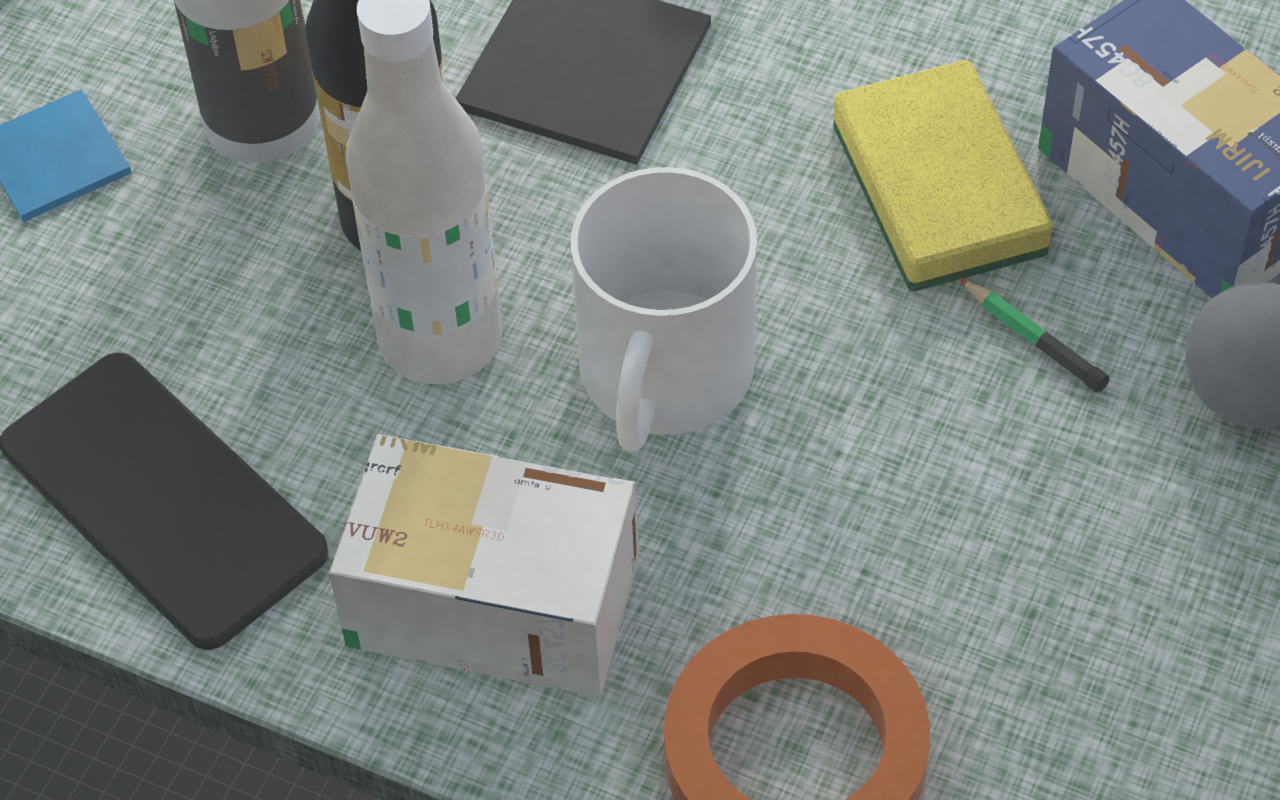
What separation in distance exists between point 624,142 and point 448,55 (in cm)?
11.2

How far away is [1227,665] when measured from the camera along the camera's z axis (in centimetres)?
123.9

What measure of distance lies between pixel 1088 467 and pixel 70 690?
2.994 feet

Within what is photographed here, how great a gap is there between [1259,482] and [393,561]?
40.1 centimetres

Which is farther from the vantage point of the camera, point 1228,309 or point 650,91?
point 650,91

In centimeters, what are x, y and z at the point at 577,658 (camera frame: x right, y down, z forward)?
(-2.7, 11.1, 121.2)

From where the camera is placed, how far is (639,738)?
4.022 ft

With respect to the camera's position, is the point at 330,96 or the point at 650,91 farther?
the point at 650,91

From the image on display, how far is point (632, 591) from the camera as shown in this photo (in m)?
1.267

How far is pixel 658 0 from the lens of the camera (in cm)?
145.7

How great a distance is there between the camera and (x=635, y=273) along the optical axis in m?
1.339

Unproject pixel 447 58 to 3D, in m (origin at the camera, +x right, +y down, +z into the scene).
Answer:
(-0.099, -0.175, 1.447)

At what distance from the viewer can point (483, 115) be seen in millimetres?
1422

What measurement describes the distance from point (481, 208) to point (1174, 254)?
34.3 cm

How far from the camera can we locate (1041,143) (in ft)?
4.586

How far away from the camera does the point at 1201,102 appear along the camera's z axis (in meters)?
1.319

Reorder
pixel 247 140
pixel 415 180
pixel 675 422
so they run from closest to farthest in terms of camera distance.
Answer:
pixel 415 180 → pixel 675 422 → pixel 247 140
